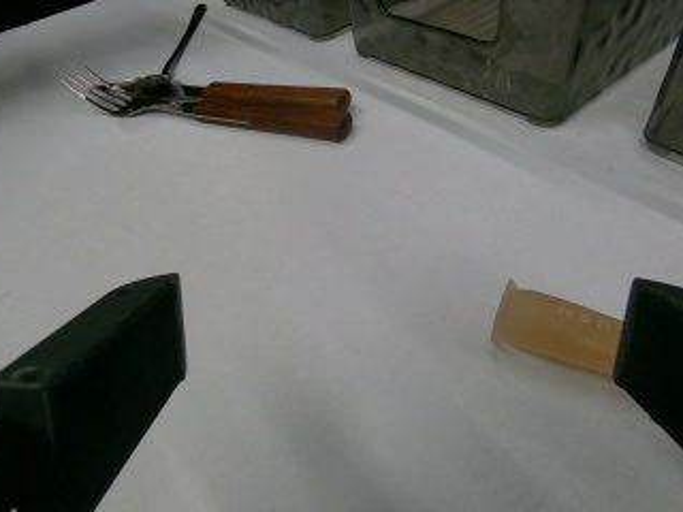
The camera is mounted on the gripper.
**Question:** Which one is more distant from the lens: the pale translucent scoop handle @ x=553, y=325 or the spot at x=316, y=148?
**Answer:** The spot at x=316, y=148.

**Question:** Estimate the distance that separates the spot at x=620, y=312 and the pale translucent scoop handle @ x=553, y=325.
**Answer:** Approx. 2.9 cm.

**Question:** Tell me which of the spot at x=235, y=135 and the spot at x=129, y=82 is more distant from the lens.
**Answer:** The spot at x=129, y=82.

